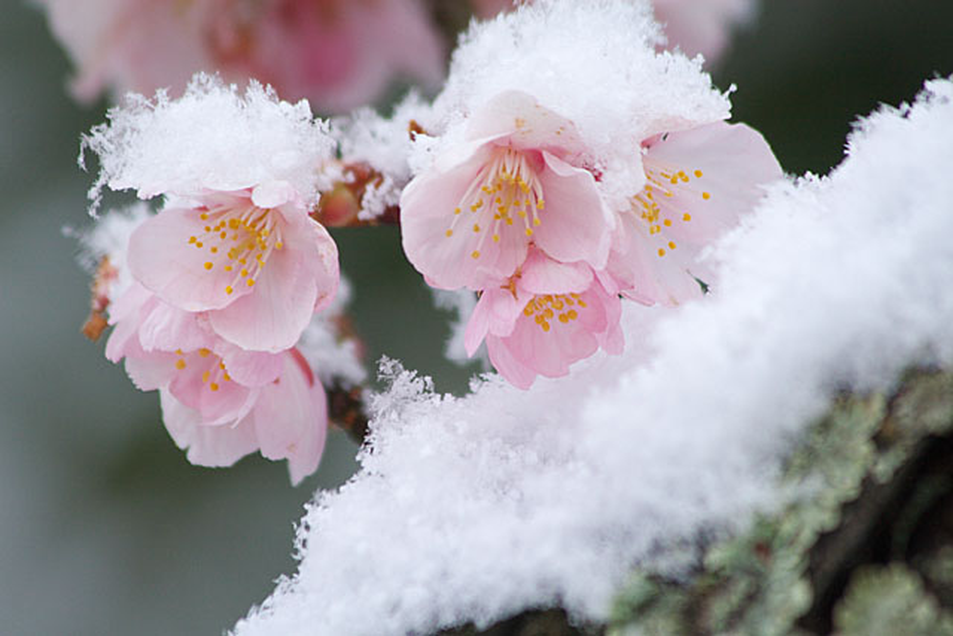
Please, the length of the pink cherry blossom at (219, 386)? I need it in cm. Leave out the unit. 3
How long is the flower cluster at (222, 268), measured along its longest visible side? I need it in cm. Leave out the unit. 4
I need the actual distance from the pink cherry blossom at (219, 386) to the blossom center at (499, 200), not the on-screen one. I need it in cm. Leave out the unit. 4
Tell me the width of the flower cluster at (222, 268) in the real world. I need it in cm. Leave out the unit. 3
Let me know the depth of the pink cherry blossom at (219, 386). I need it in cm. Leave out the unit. 17
